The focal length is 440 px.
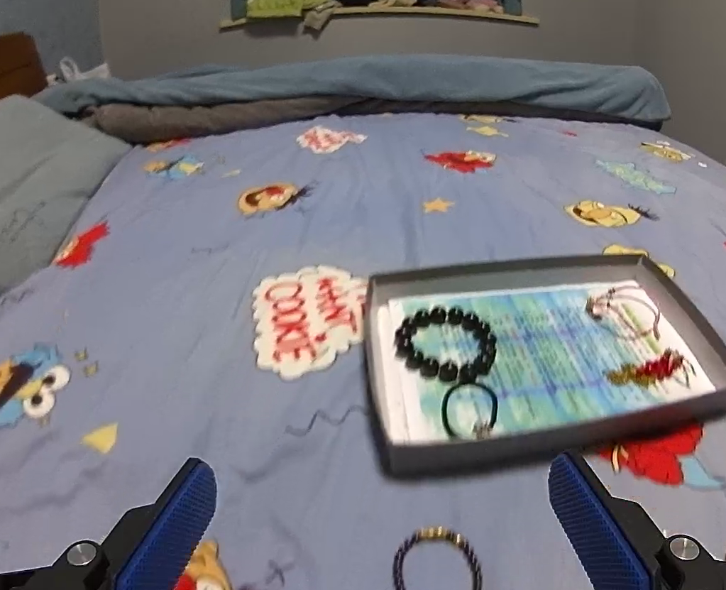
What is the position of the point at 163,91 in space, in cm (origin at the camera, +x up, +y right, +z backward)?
(55.1, -52.9, -98.8)

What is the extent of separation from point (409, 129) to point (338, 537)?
0.882 m

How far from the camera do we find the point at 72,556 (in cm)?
5.9

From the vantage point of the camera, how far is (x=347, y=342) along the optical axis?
364 mm

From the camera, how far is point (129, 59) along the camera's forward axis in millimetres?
1816

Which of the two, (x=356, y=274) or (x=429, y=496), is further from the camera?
(x=356, y=274)

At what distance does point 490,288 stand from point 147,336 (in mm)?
334

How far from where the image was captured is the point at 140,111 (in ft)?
3.201

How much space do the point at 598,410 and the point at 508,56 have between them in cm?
229.8

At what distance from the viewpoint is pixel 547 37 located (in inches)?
76.63

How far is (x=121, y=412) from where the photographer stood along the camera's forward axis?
308 millimetres

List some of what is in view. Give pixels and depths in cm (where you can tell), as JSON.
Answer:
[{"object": "black bead bracelet", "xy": [445, 344]}, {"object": "dark twisted bracelet", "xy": [439, 586]}, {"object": "black hair tie", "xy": [470, 412]}, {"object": "pink cord bracelet", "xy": [626, 312]}, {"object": "bedspread", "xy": [314, 241], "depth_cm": 52.3}]

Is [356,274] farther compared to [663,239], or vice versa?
[663,239]

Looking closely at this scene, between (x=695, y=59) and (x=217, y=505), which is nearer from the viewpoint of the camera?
(x=217, y=505)

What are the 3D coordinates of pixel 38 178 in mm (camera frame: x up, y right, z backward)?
(242, -625, -653)

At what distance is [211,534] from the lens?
22.8 centimetres

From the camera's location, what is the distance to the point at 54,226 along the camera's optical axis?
0.576m

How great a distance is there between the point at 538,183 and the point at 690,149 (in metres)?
0.683
